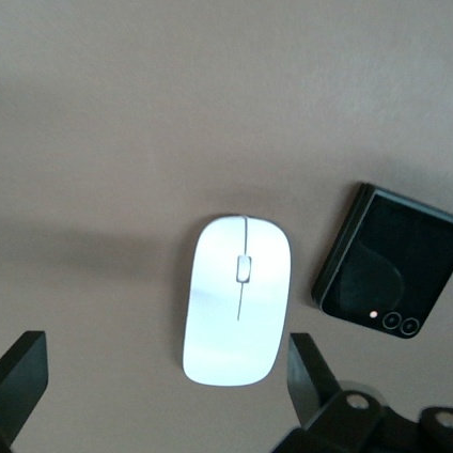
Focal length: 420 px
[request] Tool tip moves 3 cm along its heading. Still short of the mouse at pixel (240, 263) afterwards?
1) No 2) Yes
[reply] 2)
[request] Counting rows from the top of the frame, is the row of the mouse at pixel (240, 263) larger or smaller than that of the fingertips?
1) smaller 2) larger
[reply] 1)
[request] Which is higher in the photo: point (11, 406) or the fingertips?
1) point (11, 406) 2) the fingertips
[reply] 2)
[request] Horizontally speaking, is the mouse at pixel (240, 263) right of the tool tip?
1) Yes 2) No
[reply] 1)
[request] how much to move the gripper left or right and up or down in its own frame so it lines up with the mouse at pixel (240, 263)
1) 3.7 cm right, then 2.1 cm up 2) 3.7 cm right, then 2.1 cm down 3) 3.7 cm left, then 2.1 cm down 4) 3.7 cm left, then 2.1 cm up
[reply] 1)
